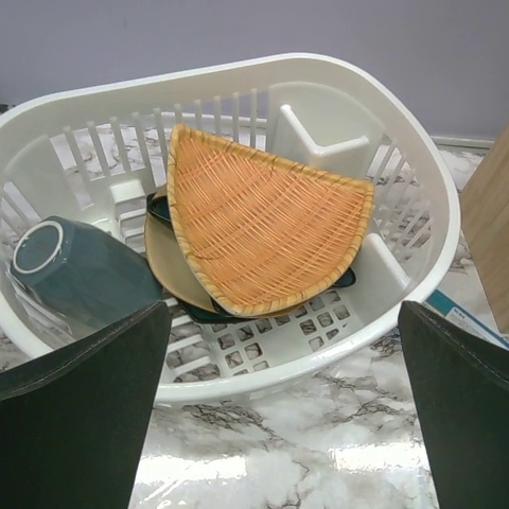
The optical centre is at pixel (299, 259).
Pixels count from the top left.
If the camera's axes are x right, y down, z forward, what are the coordinates of the orange woven wedge relative to the camera, in millimetres?

[-32, -34, 447]

Locate the grey-blue cup in 3D relative to the camera. Output x, y, z in millimetres, where the axes are x right, y down, z forward.

[-172, 11, 326]

